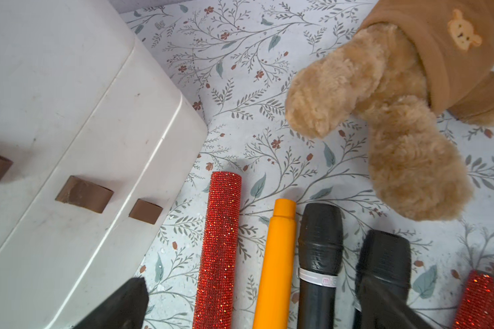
depth of the red glitter microphone at (214, 293) = 0.226 metres
the brown rectangle at (81, 193) width = 0.020 metres
the brown teddy bear at (412, 67) distance to camera = 0.216 metres
